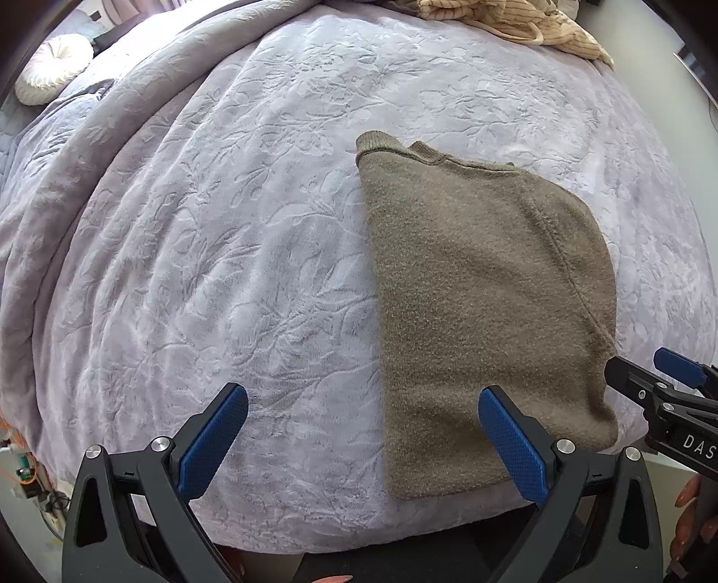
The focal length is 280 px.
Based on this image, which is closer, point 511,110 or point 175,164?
point 175,164

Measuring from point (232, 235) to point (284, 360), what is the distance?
115mm

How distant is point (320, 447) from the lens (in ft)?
0.607

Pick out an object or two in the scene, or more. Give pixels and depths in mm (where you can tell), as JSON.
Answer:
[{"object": "lilac bedspread", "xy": [225, 251], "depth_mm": 212}, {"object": "round white cushion", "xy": [50, 67]}, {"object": "olive-brown knit sweater", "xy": [484, 305], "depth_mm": 193}]

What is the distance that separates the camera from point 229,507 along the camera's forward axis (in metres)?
0.170

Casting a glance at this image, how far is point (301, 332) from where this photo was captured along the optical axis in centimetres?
20.7

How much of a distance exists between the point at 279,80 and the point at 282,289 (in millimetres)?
258

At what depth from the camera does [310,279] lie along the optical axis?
21.6 cm

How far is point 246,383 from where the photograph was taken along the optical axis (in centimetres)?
19.3

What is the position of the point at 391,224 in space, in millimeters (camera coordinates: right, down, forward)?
(24, -63, 209)

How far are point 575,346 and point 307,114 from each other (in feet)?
1.090

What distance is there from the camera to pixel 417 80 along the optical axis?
0.796ft

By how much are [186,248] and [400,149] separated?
214mm

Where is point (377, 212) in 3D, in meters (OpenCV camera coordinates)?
(0.013, -0.074, 0.211)

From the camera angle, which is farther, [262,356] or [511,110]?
[511,110]

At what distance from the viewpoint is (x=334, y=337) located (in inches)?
8.12

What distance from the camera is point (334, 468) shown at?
182 millimetres

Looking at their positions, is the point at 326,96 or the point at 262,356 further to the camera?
the point at 326,96
